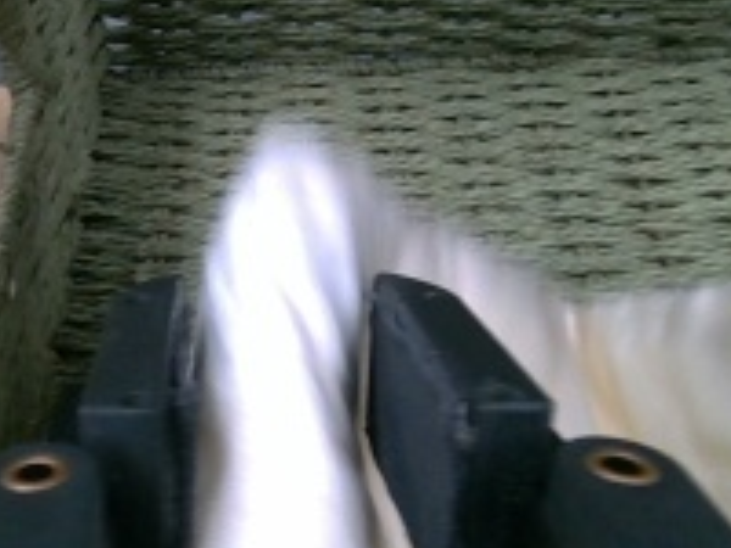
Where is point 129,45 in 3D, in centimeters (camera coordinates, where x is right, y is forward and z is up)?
(-8.7, 28.4, 8.5)

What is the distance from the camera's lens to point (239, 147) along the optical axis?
27.0cm

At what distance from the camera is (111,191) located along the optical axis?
256 mm

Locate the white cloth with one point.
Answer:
(294, 396)

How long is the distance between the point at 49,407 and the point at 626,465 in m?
0.169

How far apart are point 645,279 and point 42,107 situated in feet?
0.594

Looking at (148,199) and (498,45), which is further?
(498,45)

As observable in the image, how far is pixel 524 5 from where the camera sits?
0.953 feet

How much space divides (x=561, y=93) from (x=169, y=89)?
0.459 feet

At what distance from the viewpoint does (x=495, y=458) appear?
7.4 centimetres

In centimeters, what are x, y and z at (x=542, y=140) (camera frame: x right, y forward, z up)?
(5.8, 28.6, 4.5)

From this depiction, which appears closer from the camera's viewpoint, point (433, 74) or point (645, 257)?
point (645, 257)

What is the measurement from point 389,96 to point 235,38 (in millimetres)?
59

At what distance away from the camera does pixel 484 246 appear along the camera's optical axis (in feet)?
0.831

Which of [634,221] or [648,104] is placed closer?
[634,221]

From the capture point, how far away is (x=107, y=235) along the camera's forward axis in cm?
24.5

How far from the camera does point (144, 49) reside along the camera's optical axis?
0.934 ft

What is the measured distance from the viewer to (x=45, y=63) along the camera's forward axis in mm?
201
